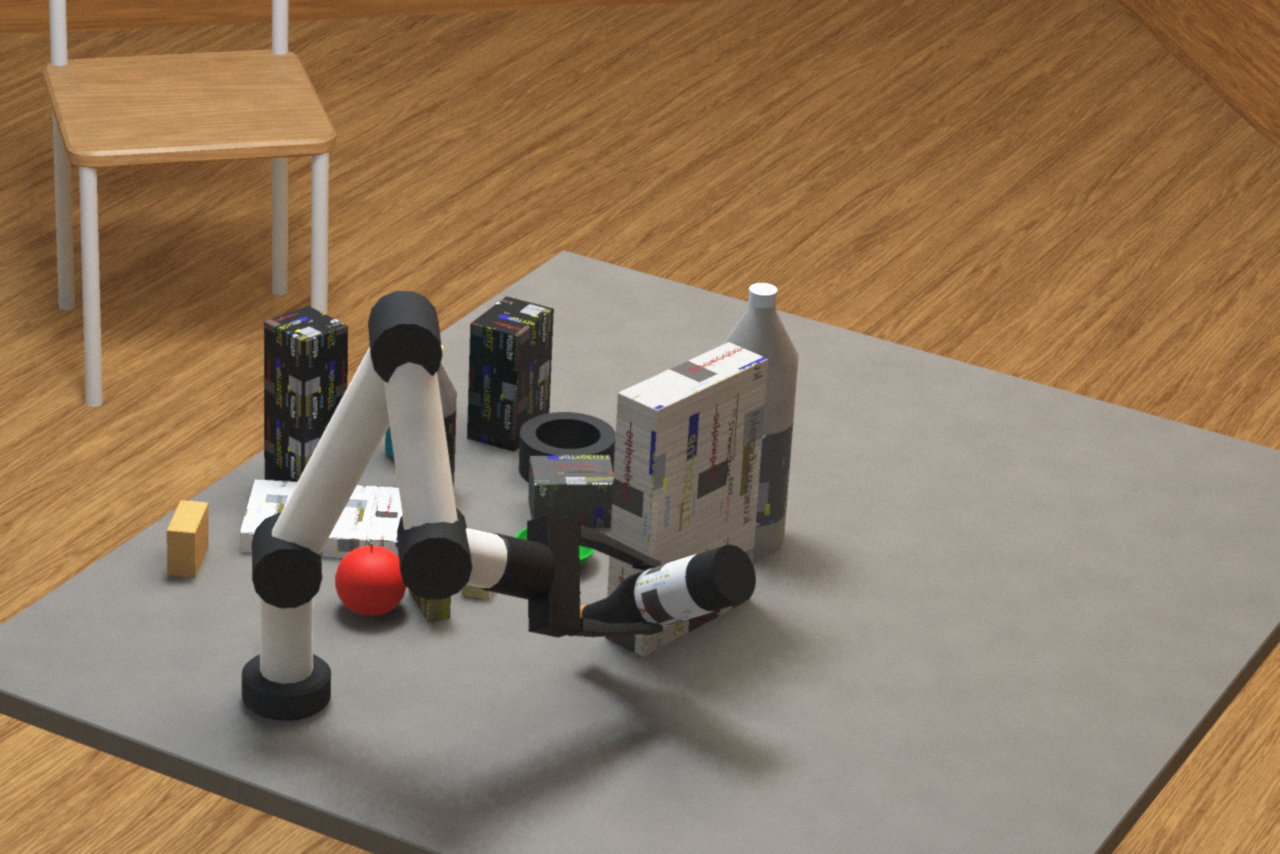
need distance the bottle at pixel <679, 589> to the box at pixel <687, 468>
0.6ft

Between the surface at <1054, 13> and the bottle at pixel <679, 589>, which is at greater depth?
The more distant is the surface at <1054, 13>.

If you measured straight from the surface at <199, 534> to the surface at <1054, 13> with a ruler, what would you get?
About 14.0ft.

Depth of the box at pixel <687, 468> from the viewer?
11.5ft from the camera.

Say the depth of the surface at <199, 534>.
The camera is 12.0ft from the surface at <199, 534>.

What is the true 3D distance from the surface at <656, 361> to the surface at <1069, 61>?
That's roughly 10.8ft.

